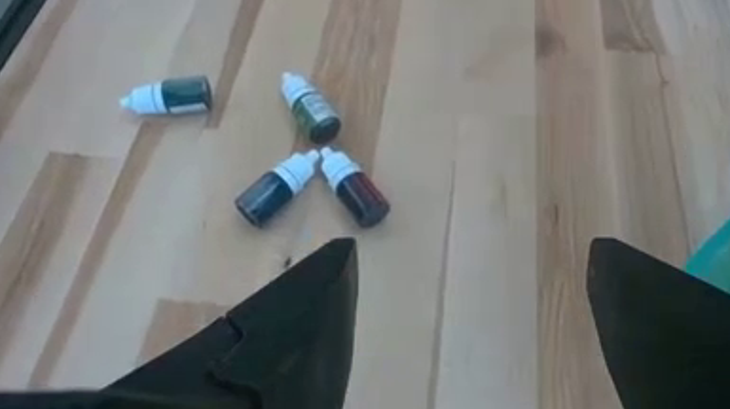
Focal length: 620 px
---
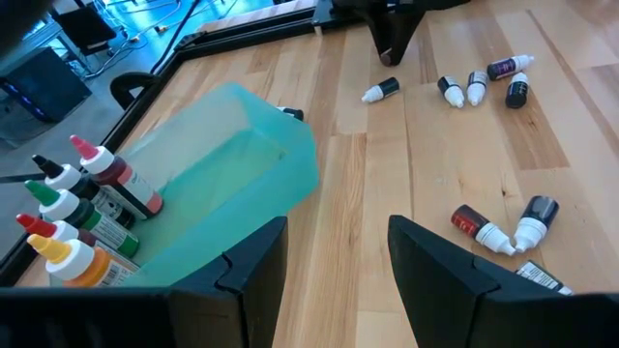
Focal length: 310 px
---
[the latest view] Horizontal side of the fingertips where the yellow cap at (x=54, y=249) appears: left
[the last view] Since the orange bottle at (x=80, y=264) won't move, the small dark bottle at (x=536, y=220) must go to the left in the image to meet it.
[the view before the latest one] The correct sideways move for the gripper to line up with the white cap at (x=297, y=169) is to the left.
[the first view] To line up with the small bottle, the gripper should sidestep left.
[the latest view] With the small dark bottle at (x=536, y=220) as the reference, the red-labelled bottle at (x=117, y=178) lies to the left in the picture.
